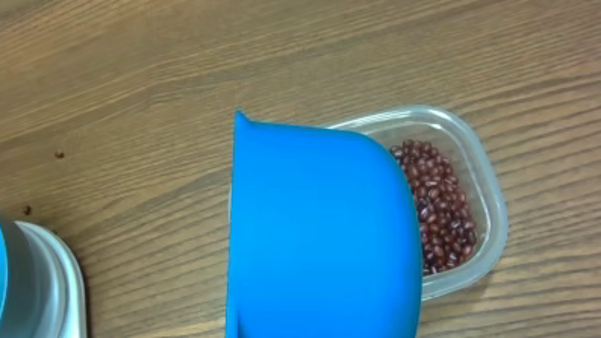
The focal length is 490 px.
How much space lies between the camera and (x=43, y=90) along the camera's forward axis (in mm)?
467

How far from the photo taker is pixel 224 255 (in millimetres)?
377

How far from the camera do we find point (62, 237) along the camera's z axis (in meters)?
0.40

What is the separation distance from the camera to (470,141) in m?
0.30

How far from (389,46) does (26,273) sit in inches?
13.01

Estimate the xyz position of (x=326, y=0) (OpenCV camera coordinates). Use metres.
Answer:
(0.021, -0.148, 0.451)

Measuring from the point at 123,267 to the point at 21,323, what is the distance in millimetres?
94

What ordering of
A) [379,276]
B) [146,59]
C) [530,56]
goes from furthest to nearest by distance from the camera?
[146,59], [530,56], [379,276]

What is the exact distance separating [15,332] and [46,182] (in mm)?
166

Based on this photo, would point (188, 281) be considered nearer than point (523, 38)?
Yes

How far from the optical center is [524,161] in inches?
14.64

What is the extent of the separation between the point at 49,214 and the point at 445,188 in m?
0.33

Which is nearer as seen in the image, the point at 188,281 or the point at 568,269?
the point at 568,269

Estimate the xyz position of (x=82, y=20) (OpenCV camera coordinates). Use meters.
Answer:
(-0.224, -0.152, 0.491)

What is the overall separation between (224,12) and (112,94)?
0.426ft

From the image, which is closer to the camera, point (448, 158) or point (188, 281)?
point (448, 158)

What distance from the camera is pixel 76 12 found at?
496 mm

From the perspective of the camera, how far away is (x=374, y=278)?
0.303ft

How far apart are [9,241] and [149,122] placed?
17.0 cm

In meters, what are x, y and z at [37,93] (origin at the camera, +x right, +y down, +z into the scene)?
(-0.262, -0.076, 0.467)

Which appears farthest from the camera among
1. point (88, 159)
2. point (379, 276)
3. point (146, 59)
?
point (146, 59)

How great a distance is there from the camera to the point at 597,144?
1.210 feet

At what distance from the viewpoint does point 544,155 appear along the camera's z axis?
372 millimetres
